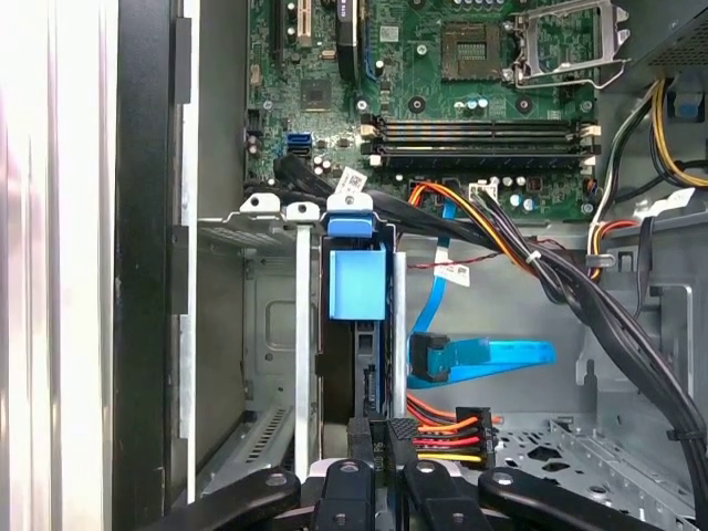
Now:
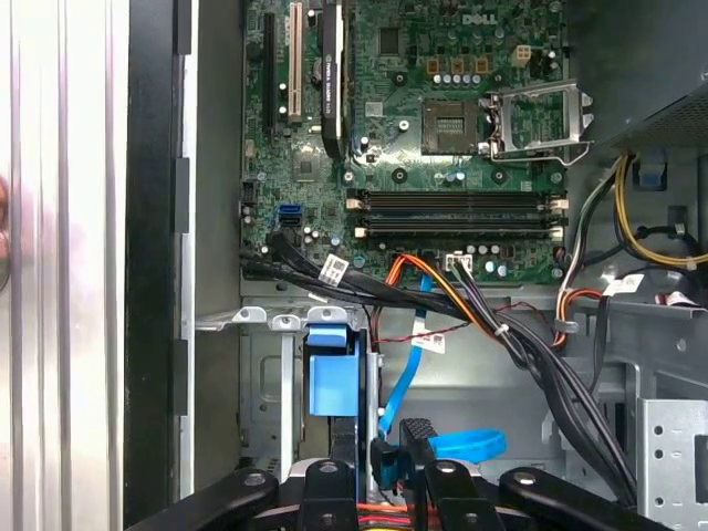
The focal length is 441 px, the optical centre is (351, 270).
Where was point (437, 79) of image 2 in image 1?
[457, 0]
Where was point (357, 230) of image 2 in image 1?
[373, 158]
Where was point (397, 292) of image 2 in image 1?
[420, 213]
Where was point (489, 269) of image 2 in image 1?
[514, 203]
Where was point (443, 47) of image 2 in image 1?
out of view
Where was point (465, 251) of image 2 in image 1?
[489, 181]
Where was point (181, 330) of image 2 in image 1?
[182, 214]
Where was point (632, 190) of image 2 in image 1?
[667, 121]
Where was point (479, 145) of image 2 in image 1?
[503, 71]
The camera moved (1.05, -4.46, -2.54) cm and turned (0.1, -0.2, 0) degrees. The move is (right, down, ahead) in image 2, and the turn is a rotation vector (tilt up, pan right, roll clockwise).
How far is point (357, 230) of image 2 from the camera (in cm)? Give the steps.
Match in image 1: (373, 158)
Lens distortion: small
With the camera's turn undone = (373, 158) rotated by (-0.1, 0.2, 0) degrees = (375, 159)
Parallax in y = 159 − 230 = -71 px
Pixels from centre = 159 − 270 = -111 px
Depth = (focal length × move down − pixels from centre × move ahead) / parallax = (441 × (-4.46) − (-111) × (-2.54)) / (-71) = (-1966.86 − 281.94) / (-71) = -2248.8 / (-71) = 31.7 cm
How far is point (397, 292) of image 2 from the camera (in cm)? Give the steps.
Match in image 1: (420, 213)
Lens distortion: small
With the camera's turn undone = (420, 213) rotated by (-0.1, 0.2, 0) degrees = (422, 214)
Parallax in y = 214 − 292 = -78 px
Pixels from centre = 214 − 270 = -56 px
Depth = (focal length × move down − pixels from centre × move ahead) / parallax = (441 × (-4.46) − (-56) × (-2.54)) / (-78) = (-1966.86 − 142.24) / (-78) = -2109.1 / (-78) = 27.0 cm
